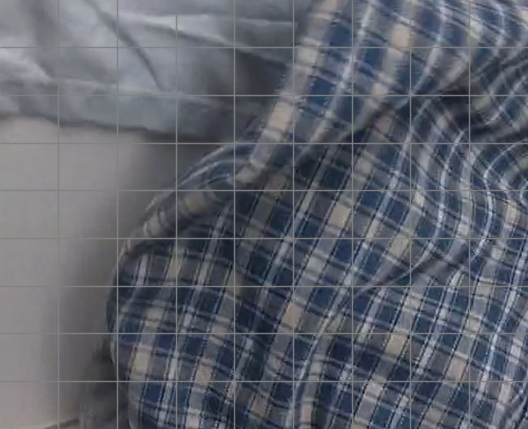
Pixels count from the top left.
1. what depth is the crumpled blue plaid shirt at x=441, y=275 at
Approximately 14.2 cm.
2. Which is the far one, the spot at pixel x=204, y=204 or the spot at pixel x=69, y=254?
The spot at pixel x=69, y=254 is more distant.
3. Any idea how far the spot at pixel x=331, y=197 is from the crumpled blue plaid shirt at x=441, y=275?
It's about 3.4 cm.
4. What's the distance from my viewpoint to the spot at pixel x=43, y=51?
Roughly 12.3 cm.
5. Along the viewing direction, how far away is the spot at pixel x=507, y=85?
About 14.7 cm.
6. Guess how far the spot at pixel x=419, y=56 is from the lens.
12.7 cm, roughly.
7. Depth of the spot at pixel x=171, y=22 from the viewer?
13.1 cm.
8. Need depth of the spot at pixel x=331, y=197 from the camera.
Its depth is about 13.7 cm.
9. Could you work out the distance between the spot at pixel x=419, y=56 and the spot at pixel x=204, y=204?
About 5.6 cm, straight-line.
